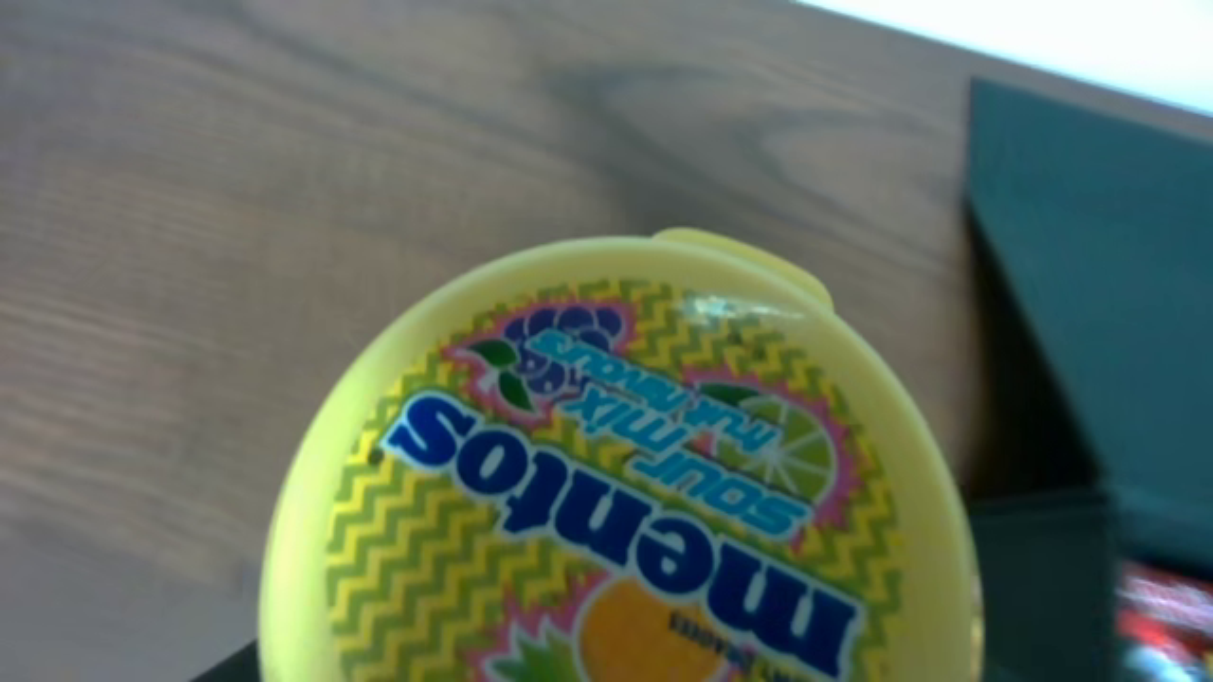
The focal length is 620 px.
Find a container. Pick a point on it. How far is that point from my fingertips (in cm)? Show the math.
Where the fingertips would meet: at (605, 559), depth: about 9.5 cm
Container: at (620, 491), depth: about 6.1 cm
Forward = object depth - fingertip depth = 6.1 - 9.5 = -3.4 cm
Right of the fingertips: about 0.2 cm
Down from the fingertips: about -1.9 cm
Total distance = sqrt(forward^2 + right^2 + down^2) = sqrt((-3.4)^2 + 0.2^2 + (-1.9)^2) = 3.9 cm
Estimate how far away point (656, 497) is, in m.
0.060
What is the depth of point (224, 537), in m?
0.222
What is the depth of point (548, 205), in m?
0.281
